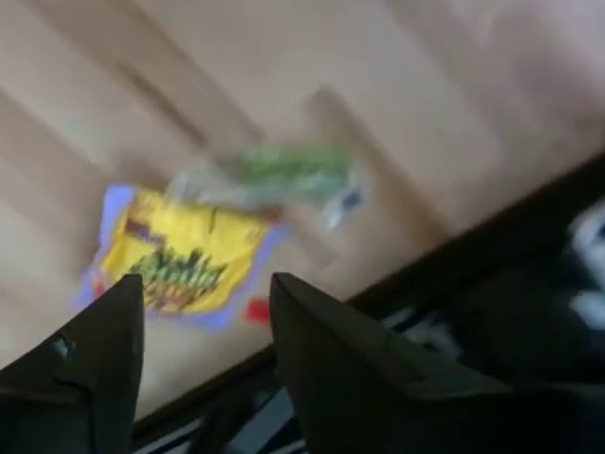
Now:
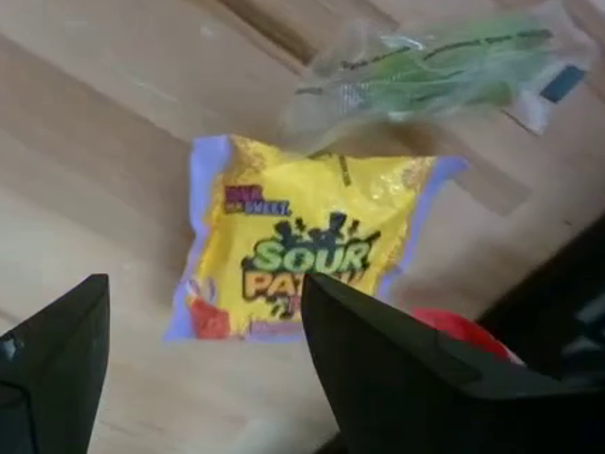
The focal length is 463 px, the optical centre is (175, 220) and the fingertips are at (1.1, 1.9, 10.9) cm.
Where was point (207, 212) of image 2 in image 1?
[112, 231]
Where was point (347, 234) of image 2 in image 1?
[202, 264]
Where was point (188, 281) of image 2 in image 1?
[93, 270]
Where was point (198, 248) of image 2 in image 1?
[102, 252]
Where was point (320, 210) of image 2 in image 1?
[188, 245]
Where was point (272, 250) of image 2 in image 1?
[152, 263]
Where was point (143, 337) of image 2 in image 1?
[56, 299]
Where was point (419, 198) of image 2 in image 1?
[257, 249]
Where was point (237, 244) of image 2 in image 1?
[129, 255]
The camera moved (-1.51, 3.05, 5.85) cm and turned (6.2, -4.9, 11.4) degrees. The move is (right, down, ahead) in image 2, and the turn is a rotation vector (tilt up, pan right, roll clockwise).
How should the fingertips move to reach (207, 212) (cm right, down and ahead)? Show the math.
Same point in image 1: (112, 231)
Lens distortion: small
With the camera's turn undone = (112, 231) rotated by (-6.2, 4.9, -11.4) degrees = (160, 289)
Shift in y = 289 − 212 = 77 px
Pixels from centre = 289 − 220 = 69 px
Depth = (focal length × move down − pixels from centre × move ahead) / shift = (463 × 3.05 − 69 × 5.85) / 77 = (1412.15 − 403.65) / 77 = 1008.5 / 77 = 13.1 cm
Right of the camera = (x − centre x) × depth / focal length = (207 − 175) × 13.1 / 463 = 0.9 cm
Down from the camera = (y − centre y) × depth / focal length = (212 − 220) × 13.1 / 463 = -0.2 cm
Offset = (right, down, depth) − fingertips = (0.9, -0.2, 13.1) − (1.1, 1.9, 10.9) = (-0.2, -2.1, 2.2) cm
Between the fingers? no
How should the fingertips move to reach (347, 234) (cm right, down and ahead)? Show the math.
Same point in image 1: (202, 264)
Lens distortion: small
With the camera's turn undone = (202, 264) rotated by (-6.2, 4.9, -11.4) degrees = (256, 305)
Shift in x = 256 − 347 = -91 px
Pixels from centre = 256 − 175 = 81 px
Depth = (focal length × move right − pixels from centre × move ahead) / shift = (463 × (-1.51) − 81 × 5.85) / (-91) = (-699.13 − 473.85) / (-91) = -1172.98 / (-91) = 12.9 cm
Right of the camera = (x − centre x) × depth / focal length = (347 − 175) × 12.9 / 463 = 4.8 cm
Down from the camera = (y − centre y) × depth / focal length = (234 − 220) × 12.9 / 463 = 0.4 cm
Offset = (right, down, depth) − fingertips = (4.8, 0.4, 12.9) − (1.1, 1.9, 10.9) = (3.7, -1.5, 2.0) cm
Between the fingers? no
